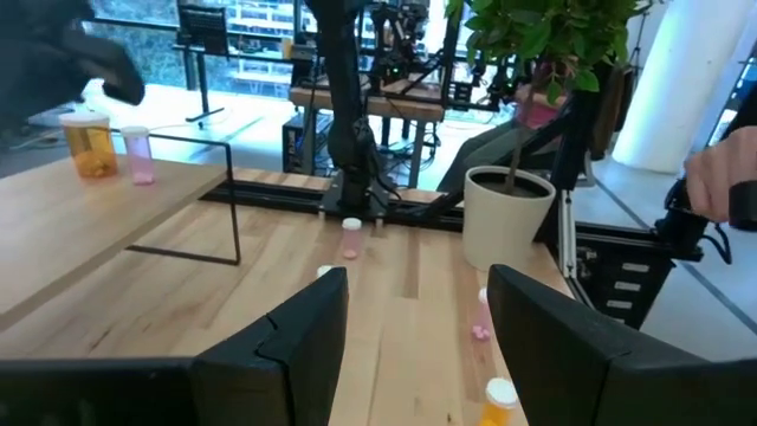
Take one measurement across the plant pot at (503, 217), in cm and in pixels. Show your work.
True size ~ 11.1 cm
Edges: (465, 217), (542, 221)
Apparent size = sqrt((542 - 465)**2 + (221 - 217)**2) = 77 px
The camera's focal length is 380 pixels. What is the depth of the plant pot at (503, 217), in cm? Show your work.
Depth = focal length * true size / apparent size = 380 * 11.1 / 77 = 54.8 cm
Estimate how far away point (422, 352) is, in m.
0.441
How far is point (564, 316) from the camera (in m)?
0.073
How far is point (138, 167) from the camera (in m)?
0.419
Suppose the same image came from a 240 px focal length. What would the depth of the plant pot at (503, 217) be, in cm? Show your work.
Depth = focal length * true size / apparent size = 240 * 11.1 / 77 = 34.6 cm
